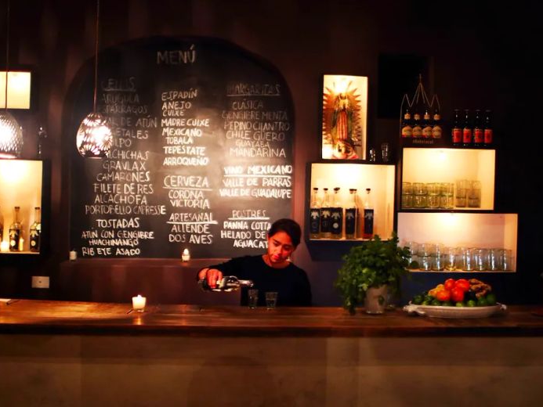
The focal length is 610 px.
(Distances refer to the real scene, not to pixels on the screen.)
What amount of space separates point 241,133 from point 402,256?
2.08m

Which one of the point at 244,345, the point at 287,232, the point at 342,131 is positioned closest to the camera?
the point at 244,345

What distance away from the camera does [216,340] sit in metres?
2.87

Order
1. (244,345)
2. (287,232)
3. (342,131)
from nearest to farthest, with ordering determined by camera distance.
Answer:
(244,345) → (287,232) → (342,131)

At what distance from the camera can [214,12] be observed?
183 inches

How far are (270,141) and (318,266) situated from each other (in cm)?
107

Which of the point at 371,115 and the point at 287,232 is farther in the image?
the point at 371,115

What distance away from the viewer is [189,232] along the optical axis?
4.87 meters

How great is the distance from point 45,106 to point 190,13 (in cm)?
131

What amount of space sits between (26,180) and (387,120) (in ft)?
9.35

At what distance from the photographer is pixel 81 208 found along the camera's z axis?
4.82 meters

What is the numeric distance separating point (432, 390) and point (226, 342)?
103 centimetres

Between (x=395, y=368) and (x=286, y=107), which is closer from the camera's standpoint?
(x=395, y=368)

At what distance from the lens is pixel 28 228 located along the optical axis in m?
4.71

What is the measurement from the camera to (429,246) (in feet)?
15.4

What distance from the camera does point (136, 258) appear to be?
4.85 meters

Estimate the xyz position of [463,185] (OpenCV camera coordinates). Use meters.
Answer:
(1.50, -0.14, 4.74)

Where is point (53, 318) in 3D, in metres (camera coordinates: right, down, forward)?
(-1.05, 0.56, 2.94)

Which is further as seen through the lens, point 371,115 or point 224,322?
point 371,115

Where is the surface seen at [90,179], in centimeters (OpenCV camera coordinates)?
(-144, -19, 483)

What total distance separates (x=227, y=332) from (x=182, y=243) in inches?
83.2

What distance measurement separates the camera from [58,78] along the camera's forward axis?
15.2 ft

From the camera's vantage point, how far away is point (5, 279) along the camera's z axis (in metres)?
4.64
